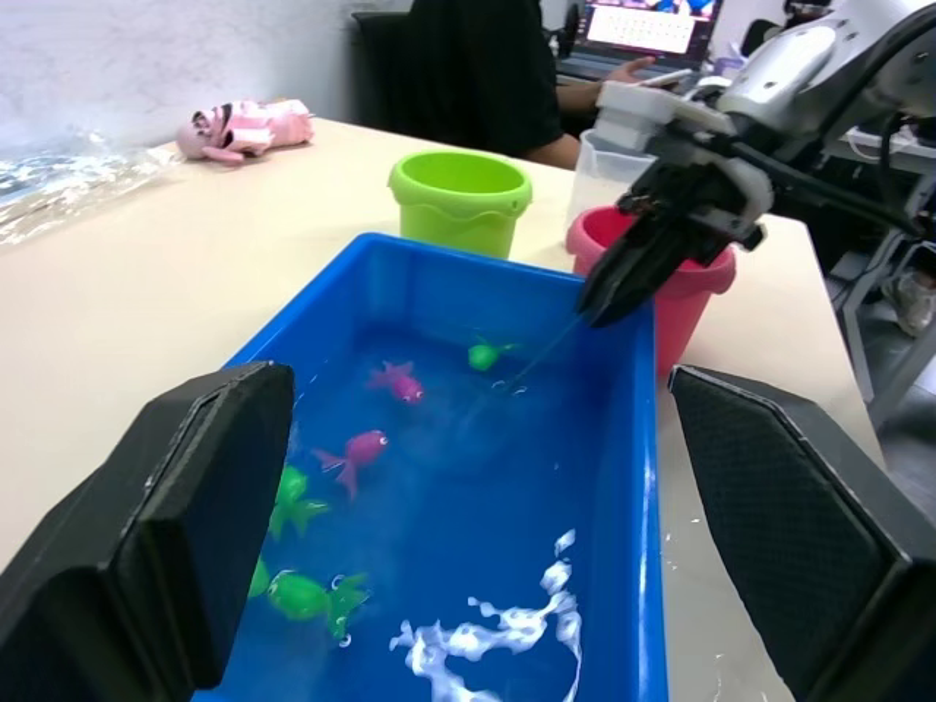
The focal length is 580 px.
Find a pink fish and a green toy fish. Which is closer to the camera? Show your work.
Pink fish: pixel (398, 379), depth ≈ 35.7 cm
Green toy fish: pixel (297, 511), depth ≈ 26.3 cm
Depths: 26.3 < 35.7
Closer to the camera: green toy fish
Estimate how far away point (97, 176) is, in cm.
59.4
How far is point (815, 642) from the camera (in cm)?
6.4
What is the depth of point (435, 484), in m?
0.290
